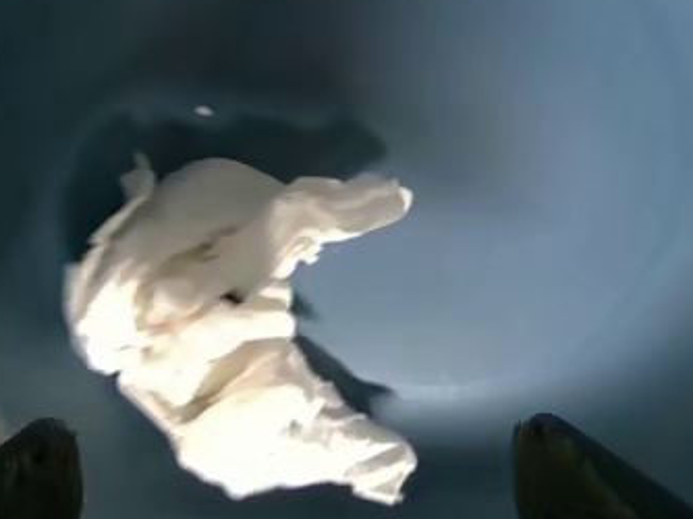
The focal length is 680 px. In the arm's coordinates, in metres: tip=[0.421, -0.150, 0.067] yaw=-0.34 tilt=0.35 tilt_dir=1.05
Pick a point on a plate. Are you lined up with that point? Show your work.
Plate: pixel (619, 150)
Spot straight below the gripper: (274, 364)
Offset right in the image ≈ 0.086 m
Offset up in the image ≈ 0.042 m
Image right, in the arm's axes = (cos(yaw), sin(yaw)) = (cos(-0.34), sin(-0.34)) = (0.943, -0.333)
Image up, in the arm's axes = (-sin(yaw), cos(yaw)) = (0.333, 0.943)
Move = offset right × image right + offset up × image up = 0.086 × (0.943, -0.333) + 0.042 × (0.333, 0.943) = (0.095, 0.011) m
Target = tip + move = (0.421, -0.150) + (0.095, 0.011) = (0.516, -0.139) m
Length of the move = √(0.095² + 0.011²) = 0.096 m
Lined up (within 0.02 m)? 0.096 ≥ 0.02, so no
